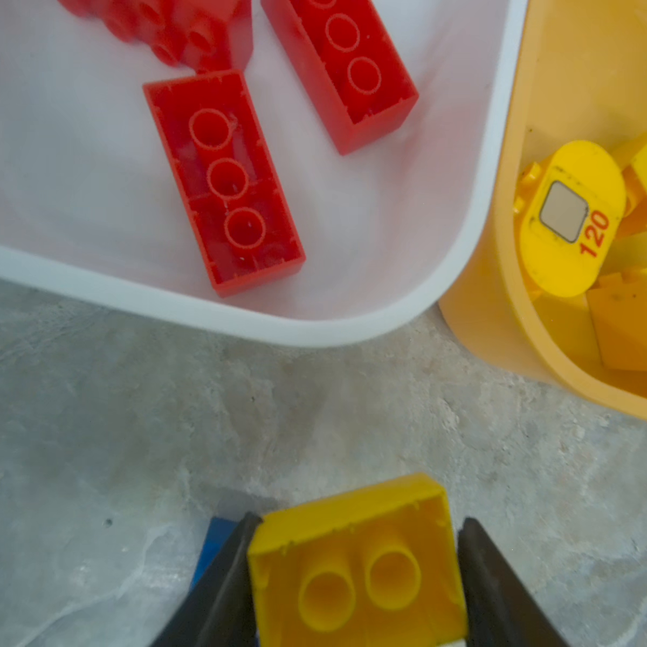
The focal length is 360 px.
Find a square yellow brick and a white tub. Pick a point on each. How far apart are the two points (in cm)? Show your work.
Square yellow brick: at (353, 569), depth ~ 7.4 cm
White tub: at (8, 169), depth ~ 12.2 cm
Gap across the image ~ 15.1 cm
Depth gap = 12.2 - 7.4 = 4.8 cm
Distance = sqrt(gap across the image**2 + depth gap**2) = sqrt(15.1**2 + 4.8**2) = 15.8 cm
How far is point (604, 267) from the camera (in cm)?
18.9
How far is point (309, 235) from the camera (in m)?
0.15
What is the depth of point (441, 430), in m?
0.16
